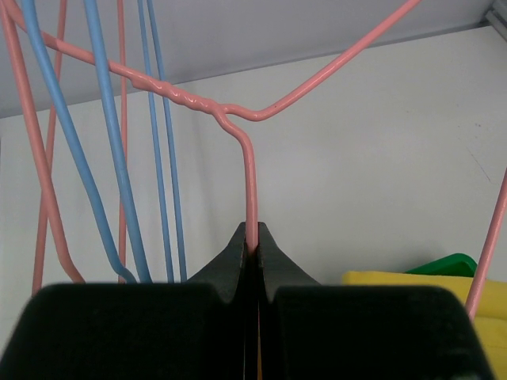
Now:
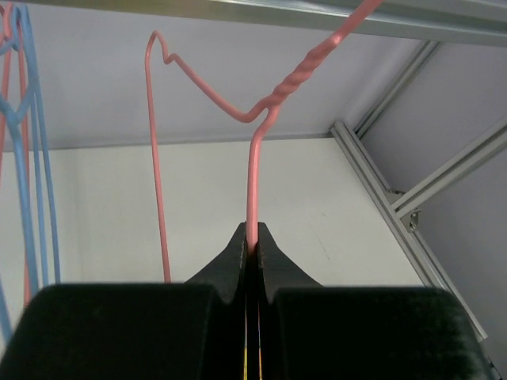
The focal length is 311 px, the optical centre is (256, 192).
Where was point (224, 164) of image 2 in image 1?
[340, 78]
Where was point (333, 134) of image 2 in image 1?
[489, 21]
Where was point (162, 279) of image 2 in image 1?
[279, 205]
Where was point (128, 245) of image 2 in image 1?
[243, 170]
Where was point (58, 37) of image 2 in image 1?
out of view
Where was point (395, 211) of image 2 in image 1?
out of view
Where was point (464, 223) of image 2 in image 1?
out of view
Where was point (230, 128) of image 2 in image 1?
[344, 35]
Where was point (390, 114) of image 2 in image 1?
out of view
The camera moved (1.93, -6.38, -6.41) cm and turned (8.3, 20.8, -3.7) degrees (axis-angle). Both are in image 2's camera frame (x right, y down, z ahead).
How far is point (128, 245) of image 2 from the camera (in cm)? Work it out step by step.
Same point in image 1: (243, 170)
Lens distortion: small
Without the rotation = (243, 170) rotated by (-8.3, -20.8, 3.7) degrees = (123, 211)
Shift in y = 211 - 245 = -34 px
Pixels from centre = 211 - 192 = 19 px
Depth = (focal length * move down - pixels from centre * move ahead) / shift = (311 * (-6.38) - 19 * (-6.41)) / (-34) = (-1984.18 - (-121.79)) / (-34) = -1862.39 / (-34) = 54.8 cm
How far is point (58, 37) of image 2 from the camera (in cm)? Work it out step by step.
Same point in image 1: out of view, so can't triangulate
Depth ~ 45.3 cm
